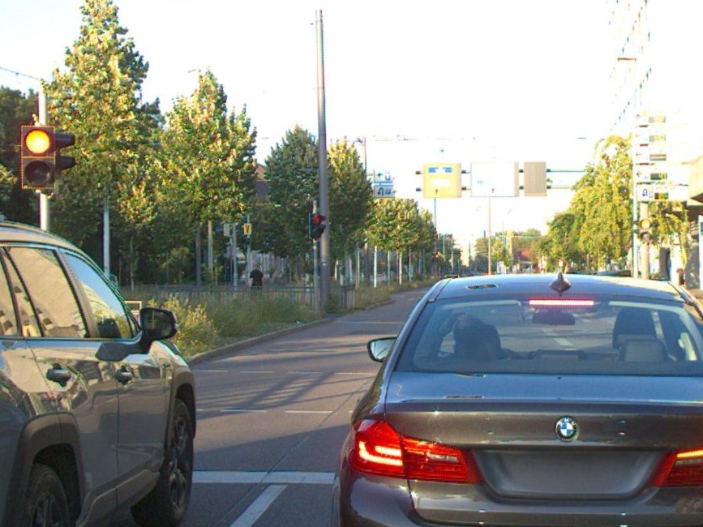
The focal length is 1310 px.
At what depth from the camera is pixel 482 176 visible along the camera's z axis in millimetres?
74726

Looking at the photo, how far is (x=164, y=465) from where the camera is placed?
740 centimetres

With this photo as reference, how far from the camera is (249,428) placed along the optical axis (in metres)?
12.6

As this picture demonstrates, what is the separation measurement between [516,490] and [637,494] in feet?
1.37

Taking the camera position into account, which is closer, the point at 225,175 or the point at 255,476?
the point at 255,476

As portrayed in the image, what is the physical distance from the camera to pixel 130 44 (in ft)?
87.5

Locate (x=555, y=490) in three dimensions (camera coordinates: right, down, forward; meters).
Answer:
(0.71, 0.75, 4.53)

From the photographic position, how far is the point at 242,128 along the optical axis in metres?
35.1

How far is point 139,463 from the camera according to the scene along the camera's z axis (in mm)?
6818

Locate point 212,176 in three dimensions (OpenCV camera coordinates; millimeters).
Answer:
(-3581, -2174, 34681)

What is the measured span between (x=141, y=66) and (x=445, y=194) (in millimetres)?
48850

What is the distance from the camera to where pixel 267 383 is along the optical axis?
17406 millimetres

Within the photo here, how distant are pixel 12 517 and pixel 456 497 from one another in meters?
1.57

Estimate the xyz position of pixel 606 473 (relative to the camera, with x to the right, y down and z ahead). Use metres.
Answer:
(0.89, 0.70, 4.48)

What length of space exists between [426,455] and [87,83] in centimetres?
2271

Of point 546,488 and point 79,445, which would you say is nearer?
point 546,488

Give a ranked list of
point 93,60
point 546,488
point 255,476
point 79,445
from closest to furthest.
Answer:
1. point 546,488
2. point 79,445
3. point 255,476
4. point 93,60

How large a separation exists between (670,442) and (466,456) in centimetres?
70

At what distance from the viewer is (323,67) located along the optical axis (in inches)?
1783

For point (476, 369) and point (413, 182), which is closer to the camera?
point (476, 369)

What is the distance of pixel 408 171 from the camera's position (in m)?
75.3

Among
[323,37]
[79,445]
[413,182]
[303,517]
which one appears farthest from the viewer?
[413,182]

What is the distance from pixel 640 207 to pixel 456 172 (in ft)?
91.5
